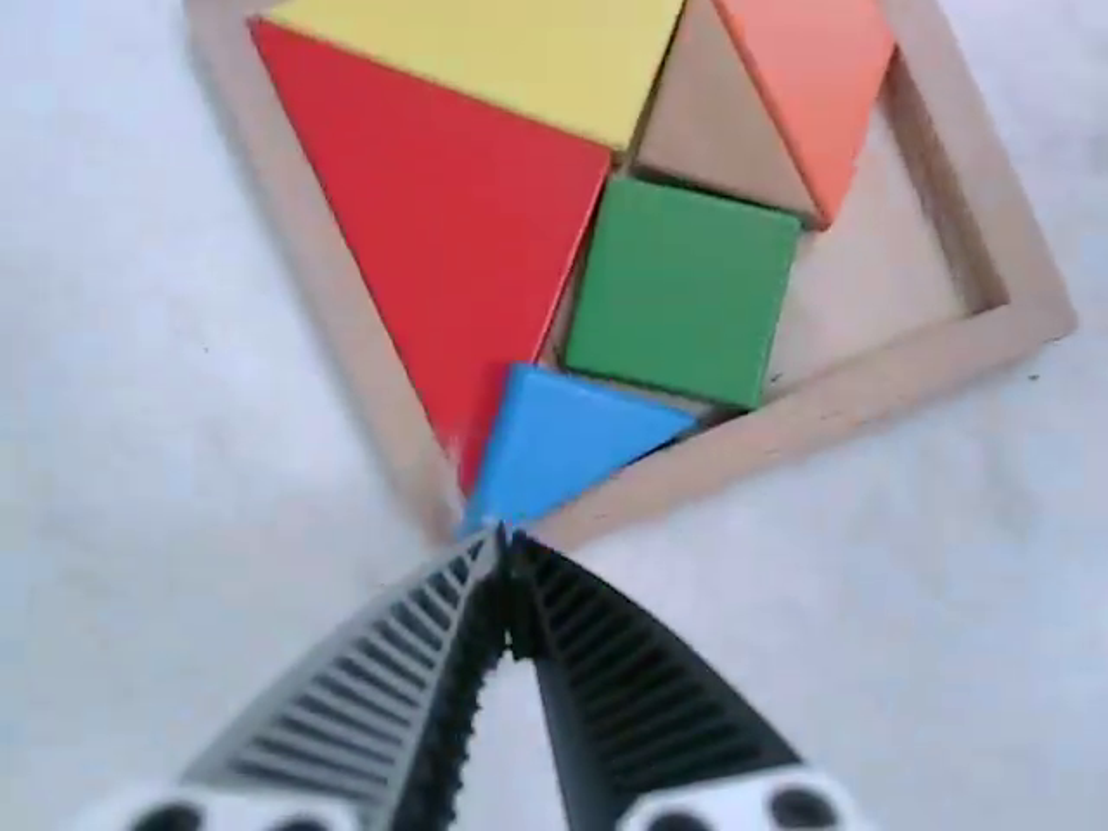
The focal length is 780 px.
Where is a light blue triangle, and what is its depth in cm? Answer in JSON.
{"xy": [563, 444], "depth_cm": 14.0}
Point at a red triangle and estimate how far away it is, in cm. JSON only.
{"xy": [433, 224], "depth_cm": 13.9}
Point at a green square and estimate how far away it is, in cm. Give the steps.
Position in the image: (681, 289)
Opposite edges: (656, 392), (706, 194)
Size in the image = sqrt((706 - 656)^2 + (392 - 194)^2) = 204 px
Actual size: about 3.6 cm
Distance from the camera = focal length * actual size / size in the image = 780 * 3.6 / 204 = 13.8 cm
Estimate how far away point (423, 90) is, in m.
0.14
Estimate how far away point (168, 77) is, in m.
0.15
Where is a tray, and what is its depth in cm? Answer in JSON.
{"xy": [980, 173], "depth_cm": 13.7}
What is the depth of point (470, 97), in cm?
13.8
